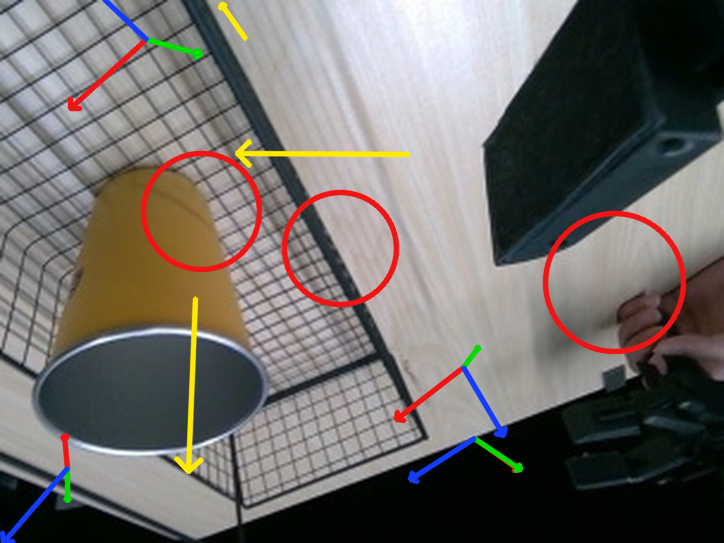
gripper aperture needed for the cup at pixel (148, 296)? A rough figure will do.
About 7 centimetres
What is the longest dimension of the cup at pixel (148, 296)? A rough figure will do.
About 11 centimetres
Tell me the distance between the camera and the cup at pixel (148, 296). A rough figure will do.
About 18 centimetres
